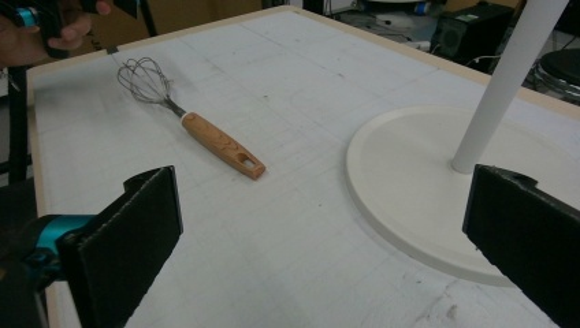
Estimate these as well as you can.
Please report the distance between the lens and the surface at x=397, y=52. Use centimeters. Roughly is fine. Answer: 48
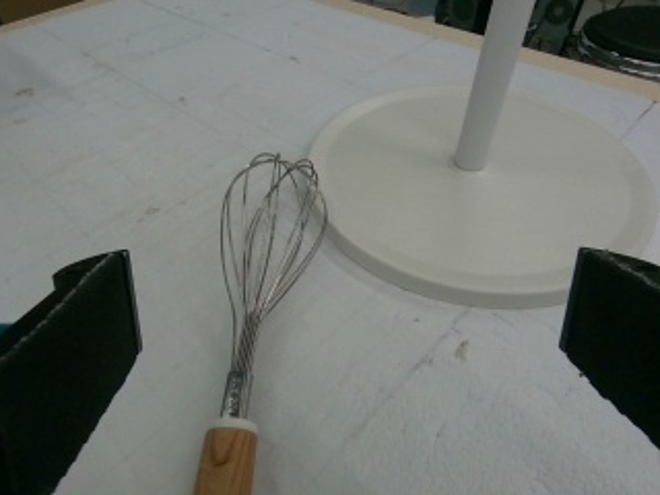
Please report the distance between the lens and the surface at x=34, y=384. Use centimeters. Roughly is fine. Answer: 6
